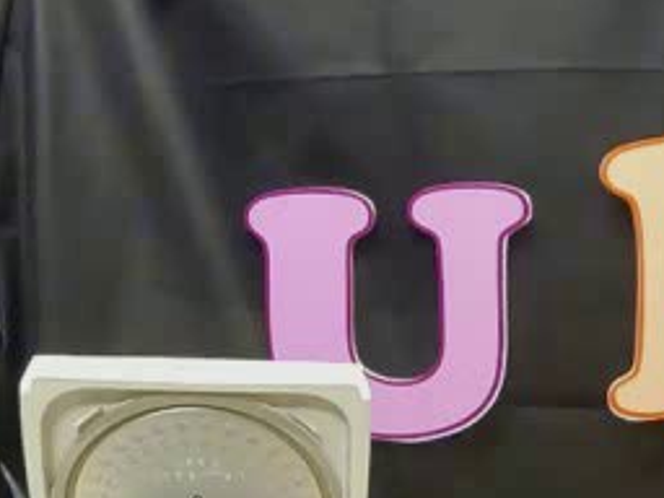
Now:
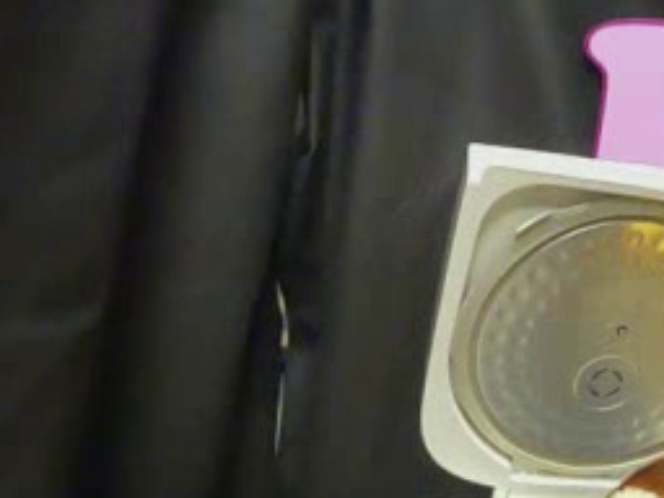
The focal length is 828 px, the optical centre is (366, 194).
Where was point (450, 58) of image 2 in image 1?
[114, 251]
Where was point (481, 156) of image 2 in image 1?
[33, 368]
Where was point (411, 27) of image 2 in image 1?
[77, 218]
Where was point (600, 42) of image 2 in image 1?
[257, 215]
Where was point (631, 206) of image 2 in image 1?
[170, 397]
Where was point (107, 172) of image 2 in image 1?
out of view
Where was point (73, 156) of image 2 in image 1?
out of view
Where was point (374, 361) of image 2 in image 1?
out of view
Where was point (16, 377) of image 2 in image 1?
out of view
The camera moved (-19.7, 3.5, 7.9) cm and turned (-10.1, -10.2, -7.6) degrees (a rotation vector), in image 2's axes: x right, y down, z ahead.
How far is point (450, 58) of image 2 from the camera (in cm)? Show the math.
Same point in image 1: (114, 251)
Lens distortion: too large to triangulate
Depth: about 84.0 cm
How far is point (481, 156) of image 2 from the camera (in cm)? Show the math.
Same point in image 1: (33, 368)
Lens distortion: too large to triangulate
Depth: about 47.2 cm
